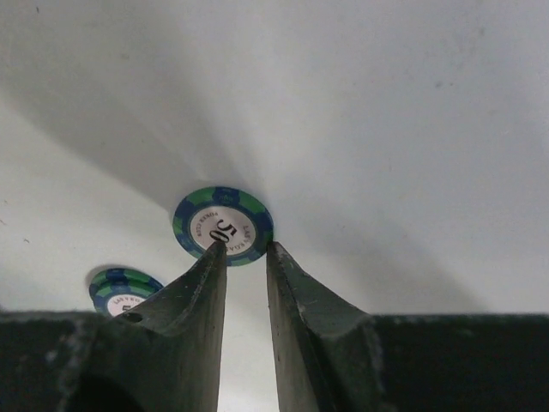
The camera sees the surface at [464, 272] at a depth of 15.7 cm.
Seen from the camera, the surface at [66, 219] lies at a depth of 14.6 cm.
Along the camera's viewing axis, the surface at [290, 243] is 15.0 cm out.
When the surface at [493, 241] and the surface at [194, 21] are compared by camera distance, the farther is the surface at [493, 241].
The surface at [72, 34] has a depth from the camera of 10.2 cm.
